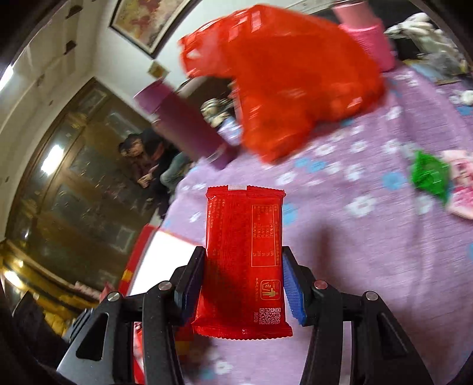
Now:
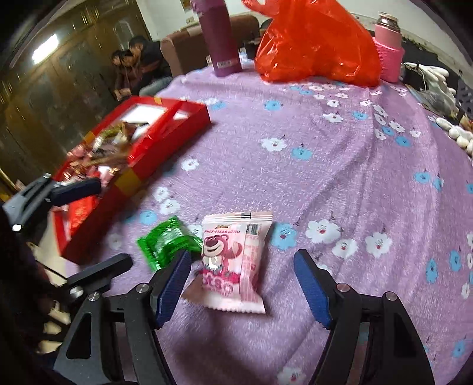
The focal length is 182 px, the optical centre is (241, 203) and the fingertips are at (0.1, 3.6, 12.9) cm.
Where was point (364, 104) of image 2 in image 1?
[389, 152]
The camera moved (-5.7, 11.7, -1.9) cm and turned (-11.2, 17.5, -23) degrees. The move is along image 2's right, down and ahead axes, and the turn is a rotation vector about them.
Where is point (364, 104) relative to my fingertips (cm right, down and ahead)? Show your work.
In image 1: (389, 152)
Lens distortion: too large to triangulate
Depth ≈ 19.3 cm
Right of the camera ≈ 18.1 cm
Down from the camera ≈ -14.5 cm
From the fingertips = (right, down, depth) - fingertips = (18.1, -14.5, 19.3) - (0.1, 3.6, 12.9) = (18.0, -18.1, 6.4) cm
If I closed now, would that point be between the fingertips? no
